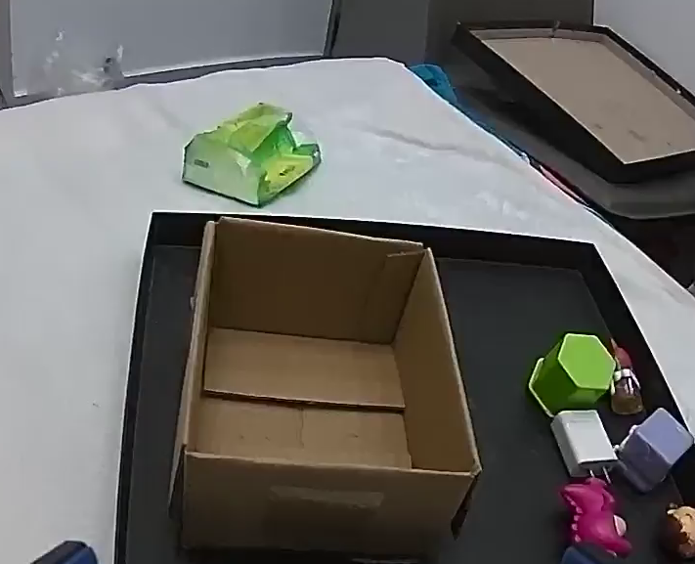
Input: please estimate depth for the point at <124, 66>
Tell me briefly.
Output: Looks like 181.6 centimeters.
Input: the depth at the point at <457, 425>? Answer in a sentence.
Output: I'd estimate 40.5 centimeters.
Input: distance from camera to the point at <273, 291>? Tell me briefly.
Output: 52.1 centimeters, roughly.
